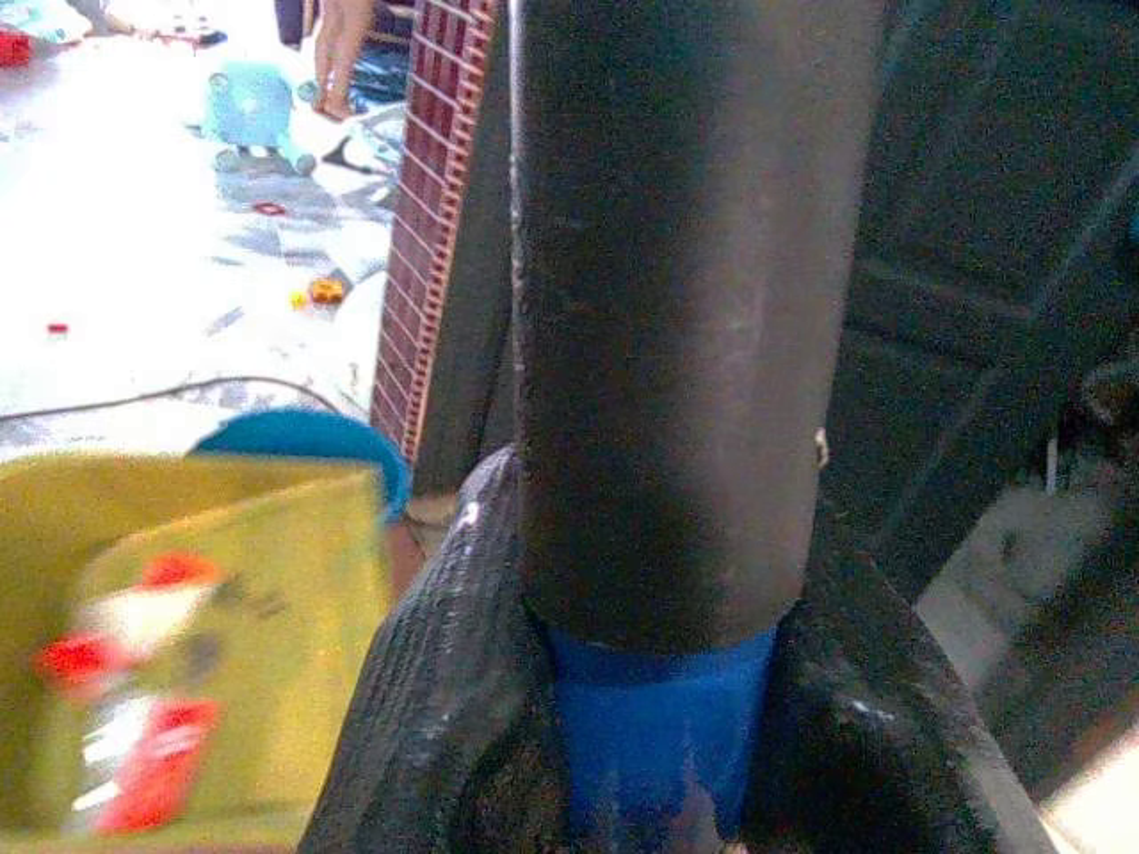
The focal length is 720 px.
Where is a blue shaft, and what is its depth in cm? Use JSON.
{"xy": [662, 732], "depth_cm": 6.2}
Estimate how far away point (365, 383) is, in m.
1.372
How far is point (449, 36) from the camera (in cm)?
85.5
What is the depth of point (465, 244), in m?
0.964
